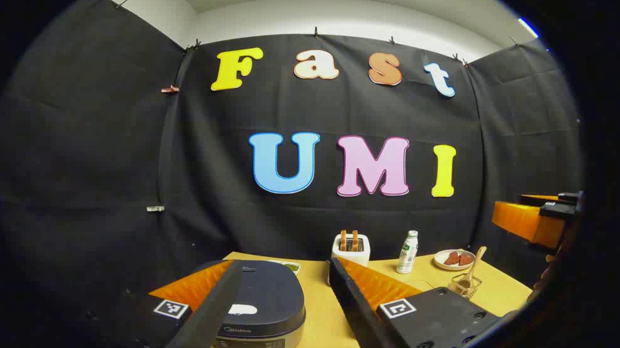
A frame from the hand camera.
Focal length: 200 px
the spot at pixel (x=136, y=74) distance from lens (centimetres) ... 55.7
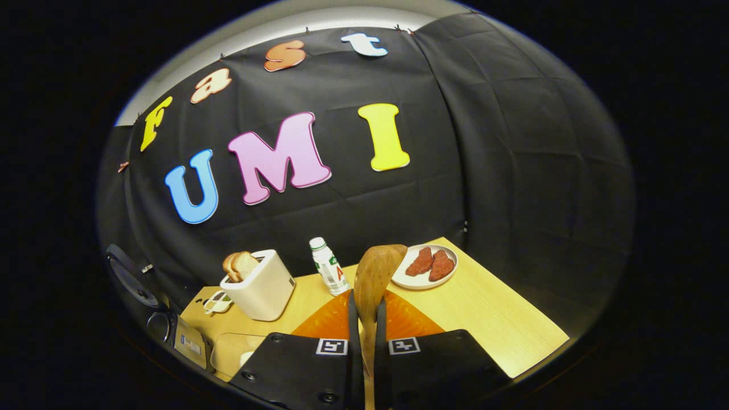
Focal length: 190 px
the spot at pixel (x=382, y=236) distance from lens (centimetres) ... 75.4
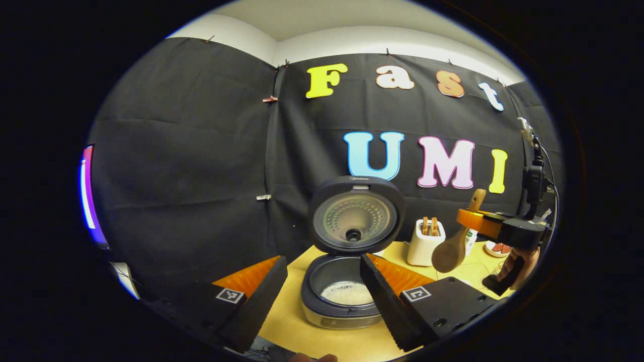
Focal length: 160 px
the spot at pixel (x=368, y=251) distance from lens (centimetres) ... 40.4
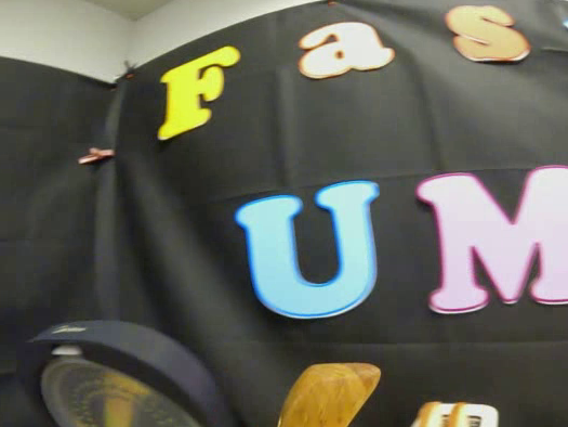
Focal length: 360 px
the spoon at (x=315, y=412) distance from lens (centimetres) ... 9.2
